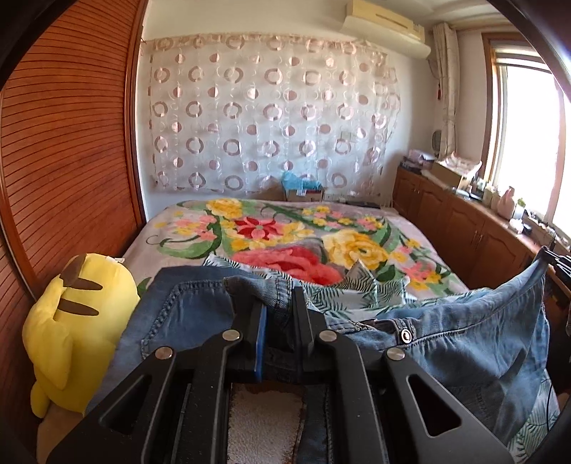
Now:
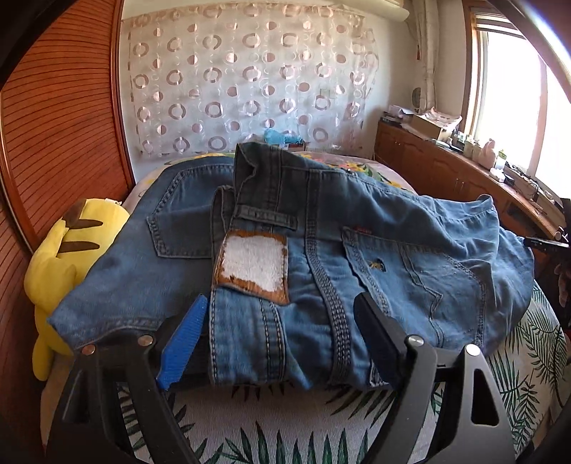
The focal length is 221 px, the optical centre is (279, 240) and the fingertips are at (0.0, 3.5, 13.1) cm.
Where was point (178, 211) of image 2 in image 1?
[175, 339]
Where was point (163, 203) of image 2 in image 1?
[159, 323]
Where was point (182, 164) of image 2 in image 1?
[181, 270]
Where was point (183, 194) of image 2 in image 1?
[181, 315]
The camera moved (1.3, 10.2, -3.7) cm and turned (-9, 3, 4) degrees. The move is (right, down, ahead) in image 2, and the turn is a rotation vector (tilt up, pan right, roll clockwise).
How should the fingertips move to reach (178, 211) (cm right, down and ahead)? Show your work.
Match in image 1: (175, 339)
Lens distortion: too large to triangulate
Depth ≈ 19.8 cm
Right of the camera ≈ -9.8 cm
Down from the camera ≈ -2.9 cm
From the fingertips = (right, down, depth) − fingertips = (-9.8, -2.9, 19.8) − (0.0, 3.5, 13.1) = (-9.8, -6.4, 6.7) cm
Between the fingers? no
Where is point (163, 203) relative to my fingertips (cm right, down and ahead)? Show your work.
Match in image 1: (159, 323)
Lens distortion: too large to triangulate
Depth ≈ 20.7 cm
Right of the camera ≈ -12.3 cm
Down from the camera ≈ -3.9 cm
From the fingertips = (right, down, depth) − fingertips = (-12.3, -3.9, 20.7) − (0.0, 3.5, 13.1) = (-12.3, -7.4, 7.6) cm
Between the fingers? no
